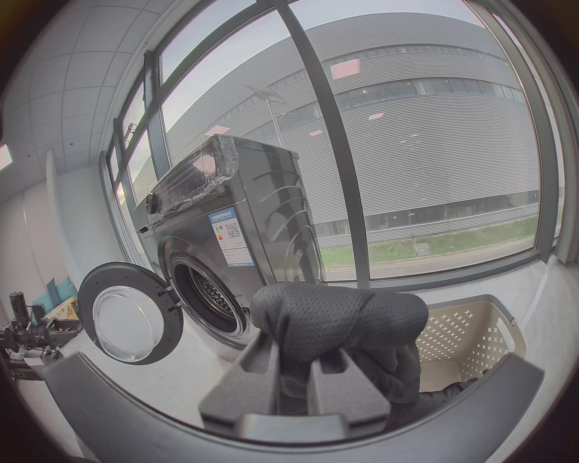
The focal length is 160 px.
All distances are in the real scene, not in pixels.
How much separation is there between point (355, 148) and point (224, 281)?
78.9cm

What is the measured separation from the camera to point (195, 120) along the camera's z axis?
3.172 ft

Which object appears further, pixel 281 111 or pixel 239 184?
pixel 281 111

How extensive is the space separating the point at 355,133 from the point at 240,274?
0.78m

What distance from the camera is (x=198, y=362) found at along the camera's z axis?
0.64 m

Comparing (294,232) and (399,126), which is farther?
(399,126)

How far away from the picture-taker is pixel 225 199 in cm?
24.5

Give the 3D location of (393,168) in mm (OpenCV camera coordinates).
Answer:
(504, -303, 649)

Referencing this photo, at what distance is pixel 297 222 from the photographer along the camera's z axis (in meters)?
0.46

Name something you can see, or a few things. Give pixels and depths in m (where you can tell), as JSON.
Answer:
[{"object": "dark garment", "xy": [338, 313]}, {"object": "laundry basket", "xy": [469, 338]}, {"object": "washing machine", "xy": [253, 199], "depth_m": 0.285}]

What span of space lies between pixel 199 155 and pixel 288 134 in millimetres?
672

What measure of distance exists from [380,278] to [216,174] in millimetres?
1013

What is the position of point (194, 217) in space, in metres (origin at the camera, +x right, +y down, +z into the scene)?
(-0.195, -0.027, 0.289)

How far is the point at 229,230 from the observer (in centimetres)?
26.5

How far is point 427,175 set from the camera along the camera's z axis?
58.9cm

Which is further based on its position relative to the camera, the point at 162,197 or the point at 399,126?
the point at 399,126

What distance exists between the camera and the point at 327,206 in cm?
82.6

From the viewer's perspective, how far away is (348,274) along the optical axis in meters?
0.94
